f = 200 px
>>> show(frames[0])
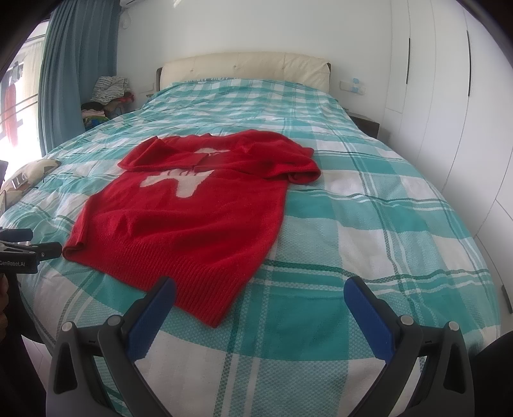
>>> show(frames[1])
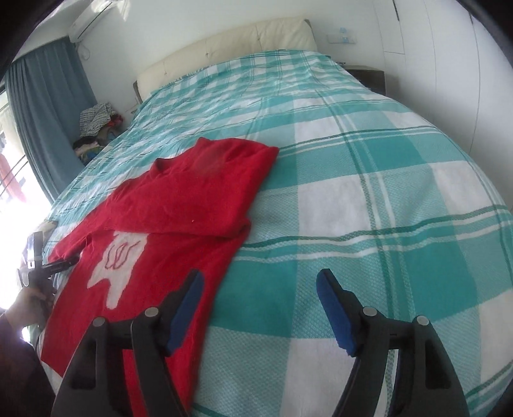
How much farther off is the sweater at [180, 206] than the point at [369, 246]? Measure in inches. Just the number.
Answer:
4.0
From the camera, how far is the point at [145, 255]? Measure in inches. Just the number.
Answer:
8.4
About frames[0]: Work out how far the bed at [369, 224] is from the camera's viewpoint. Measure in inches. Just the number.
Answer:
9.1
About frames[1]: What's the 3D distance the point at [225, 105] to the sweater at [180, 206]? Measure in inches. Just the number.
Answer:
23.4
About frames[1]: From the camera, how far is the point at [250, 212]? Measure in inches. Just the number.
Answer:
9.1
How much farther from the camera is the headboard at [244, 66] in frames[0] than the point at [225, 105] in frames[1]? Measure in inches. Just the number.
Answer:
25.3
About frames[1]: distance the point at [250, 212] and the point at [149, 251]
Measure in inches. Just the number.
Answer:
5.3
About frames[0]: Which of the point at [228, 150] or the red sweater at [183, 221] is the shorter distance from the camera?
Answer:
red sweater at [183, 221]
